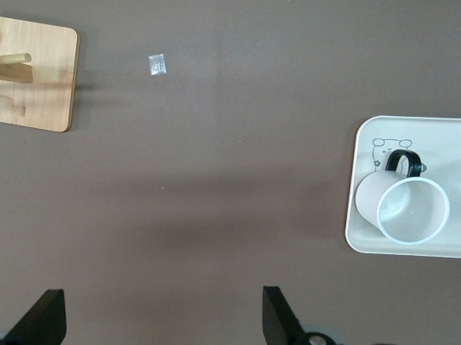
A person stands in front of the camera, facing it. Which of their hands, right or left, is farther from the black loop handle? right
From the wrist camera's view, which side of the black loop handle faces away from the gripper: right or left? right
